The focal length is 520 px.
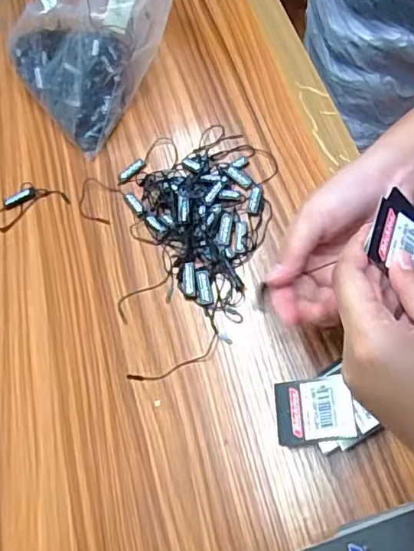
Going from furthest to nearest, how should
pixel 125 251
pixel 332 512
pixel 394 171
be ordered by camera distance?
pixel 125 251 → pixel 332 512 → pixel 394 171

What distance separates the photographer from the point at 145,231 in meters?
0.473

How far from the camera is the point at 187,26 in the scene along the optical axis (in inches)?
21.46

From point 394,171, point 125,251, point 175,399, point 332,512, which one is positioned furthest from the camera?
point 125,251

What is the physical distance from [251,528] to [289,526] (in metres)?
0.025

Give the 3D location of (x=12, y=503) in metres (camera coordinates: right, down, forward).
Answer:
(-0.126, 0.146, 0.427)

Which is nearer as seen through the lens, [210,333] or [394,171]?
[394,171]

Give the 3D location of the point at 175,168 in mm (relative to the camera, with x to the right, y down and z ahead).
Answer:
(-28, -102, 483)

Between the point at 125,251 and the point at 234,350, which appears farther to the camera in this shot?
the point at 125,251

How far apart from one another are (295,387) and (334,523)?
8.6 cm

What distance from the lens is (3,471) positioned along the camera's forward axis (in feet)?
1.427

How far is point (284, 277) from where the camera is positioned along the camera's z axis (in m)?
0.329

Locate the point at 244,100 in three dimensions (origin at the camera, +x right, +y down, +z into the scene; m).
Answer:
(0.037, -0.179, 0.505)

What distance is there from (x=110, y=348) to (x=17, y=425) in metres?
0.078

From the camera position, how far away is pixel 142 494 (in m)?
0.407

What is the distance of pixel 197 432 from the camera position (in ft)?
1.356

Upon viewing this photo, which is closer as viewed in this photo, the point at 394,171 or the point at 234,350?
the point at 394,171

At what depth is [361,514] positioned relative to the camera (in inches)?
14.54

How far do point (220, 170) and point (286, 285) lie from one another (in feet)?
0.575

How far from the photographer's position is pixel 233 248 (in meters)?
0.444

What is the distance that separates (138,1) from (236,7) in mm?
114

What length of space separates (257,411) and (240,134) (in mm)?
244

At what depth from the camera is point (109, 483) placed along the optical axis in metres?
0.414
